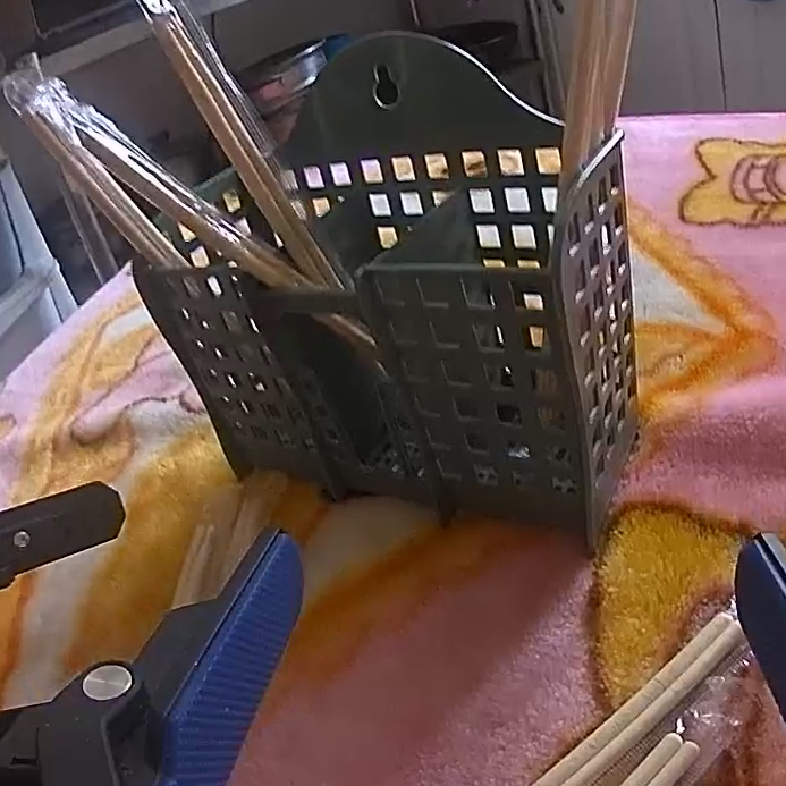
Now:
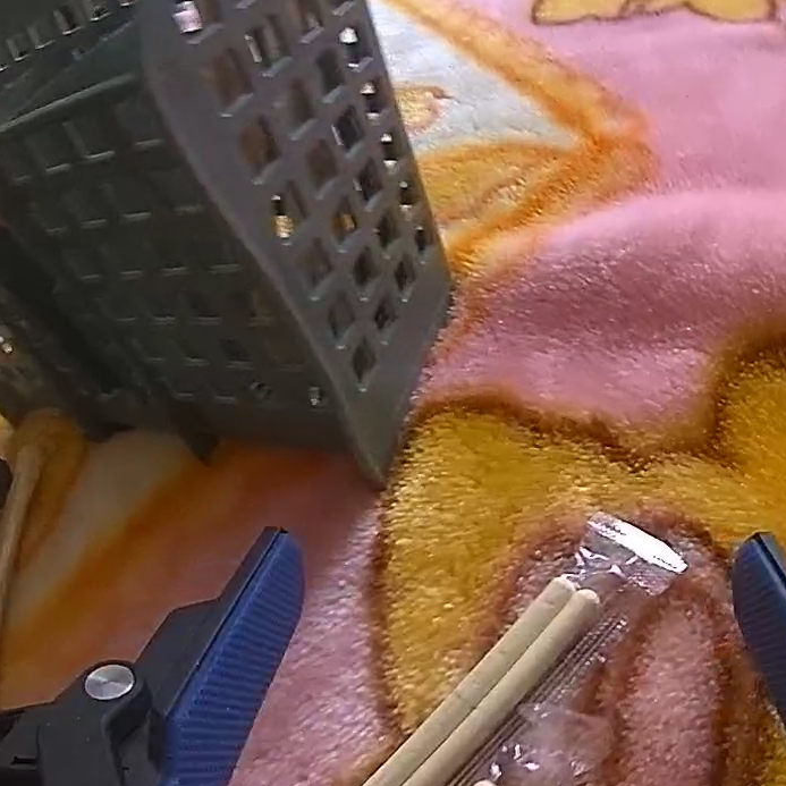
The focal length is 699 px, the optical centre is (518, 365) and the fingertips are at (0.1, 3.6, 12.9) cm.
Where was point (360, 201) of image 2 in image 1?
[612, 360]
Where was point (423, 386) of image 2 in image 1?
[621, 491]
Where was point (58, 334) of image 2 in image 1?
[339, 413]
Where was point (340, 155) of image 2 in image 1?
[609, 329]
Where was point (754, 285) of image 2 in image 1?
out of view
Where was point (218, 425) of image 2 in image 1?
[463, 501]
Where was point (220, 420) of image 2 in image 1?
[468, 496]
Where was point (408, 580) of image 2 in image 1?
[616, 613]
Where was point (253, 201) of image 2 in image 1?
[580, 356]
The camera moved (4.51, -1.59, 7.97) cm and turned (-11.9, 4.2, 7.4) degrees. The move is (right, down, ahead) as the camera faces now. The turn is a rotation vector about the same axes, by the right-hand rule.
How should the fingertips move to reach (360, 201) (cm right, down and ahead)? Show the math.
Same point in image 1: (612, 360)
Lens distortion: small
With the camera's turn undone = (612, 360) rotated by (11.9, -4.2, -7.4) degrees = (551, 204)
Shift in x = 551 - 360 = 191 px
Pixels from centre = 551 - 518 = 33 px
Depth = (focal length × move right - pixels from centre × move ahead) / shift = (699 × 4.51 - 33 × 7.97) / 191 = (3152.49 - 263.01) / 191 = 2889.48 / 191 = 15.1 cm
Right of the camera ≈ -3.6 cm
Down from the camera ≈ -3.7 cm
Offset = (right, down, depth) - fingertips = (-3.6, -3.7, 15.1) - (0.1, 3.6, 12.9) = (-3.7, -7.3, 2.2) cm
Between the fingers? no
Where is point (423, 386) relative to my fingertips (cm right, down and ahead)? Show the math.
Same point in image 1: (621, 491)
Lens distortion: small
With the camera's turn undone = (621, 491) rotated by (11.9, -4.2, -7.4) degrees = (574, 334)
Shift in x = 574 - 423 = 151 px
Pixels from centre = 574 - 518 = 56 px
Depth = (focal length × move right - pixels from centre × move ahead) / shift = (699 × 4.51 - 56 × 7.97) / 151 = (3152.49 - 446.32) / 151 = 2706.17 / 151 = 17.9 cm
Right of the camera = (x - centre x) × depth / focal length = (423 - 518) × 17.9 / 699 = -2.4 cm
Down from the camera = (y - centre y) × depth / focal length = (386 - 365) × 17.9 / 699 = 0.5 cm
Offset = (right, down, depth) - fingertips = (-2.4, 0.5, 17.9) - (0.1, 3.6, 12.9) = (-2.5, -3.1, 5.0) cm
Between the fingers? no
